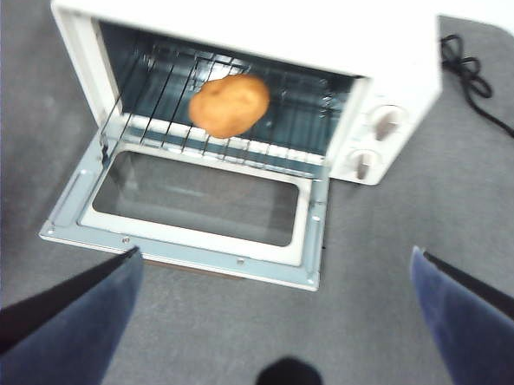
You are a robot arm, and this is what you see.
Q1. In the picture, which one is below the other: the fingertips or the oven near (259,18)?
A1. In the picture, the fingertips are below the oven near (259,18).

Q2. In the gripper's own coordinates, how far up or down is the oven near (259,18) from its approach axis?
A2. It's 8.2 cm up in the gripper's frame.

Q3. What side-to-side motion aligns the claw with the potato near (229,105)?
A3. For the potato near (229,105): 5.6 cm left.

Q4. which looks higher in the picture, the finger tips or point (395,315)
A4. The finger tips are higher in the picture.

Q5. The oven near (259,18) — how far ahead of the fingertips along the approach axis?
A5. Something like 28.3 cm.

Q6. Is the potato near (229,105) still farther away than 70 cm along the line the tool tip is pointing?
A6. no

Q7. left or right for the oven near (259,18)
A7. My answer: left.

